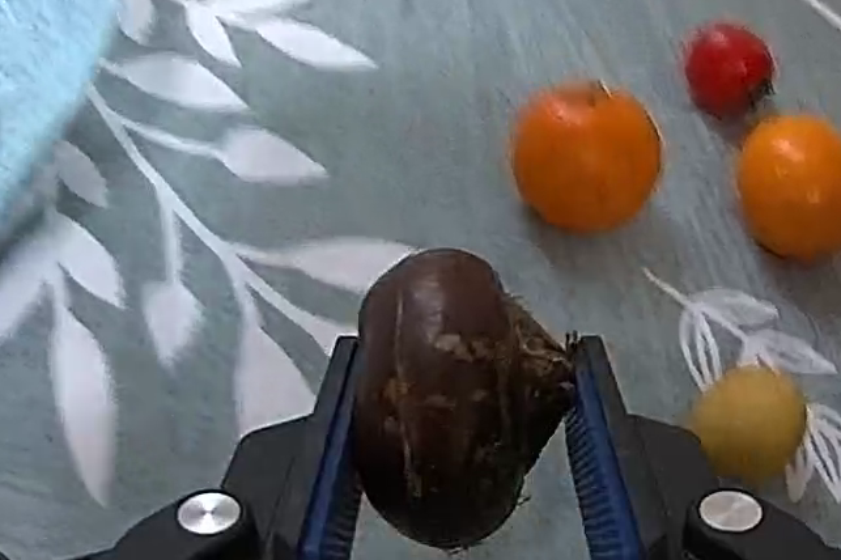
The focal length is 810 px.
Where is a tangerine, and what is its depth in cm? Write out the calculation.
Location: (585, 153)
Edges: (510, 159), (662, 159)
Apparent size = 662 - 510 = 152 px
Actual size ≈ 3.9 cm
Distance from the camera = focal length · actual size / apparent size = 810 · 3.9 / 152 = 20.8 cm
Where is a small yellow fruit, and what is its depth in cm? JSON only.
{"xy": [748, 419], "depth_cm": 15.4}
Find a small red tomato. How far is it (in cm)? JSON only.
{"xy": [726, 67], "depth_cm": 24.3}
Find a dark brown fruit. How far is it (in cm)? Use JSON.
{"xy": [450, 397], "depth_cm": 9.7}
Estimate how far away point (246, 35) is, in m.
0.25
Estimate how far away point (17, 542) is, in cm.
12.9
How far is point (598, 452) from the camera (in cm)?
9.5
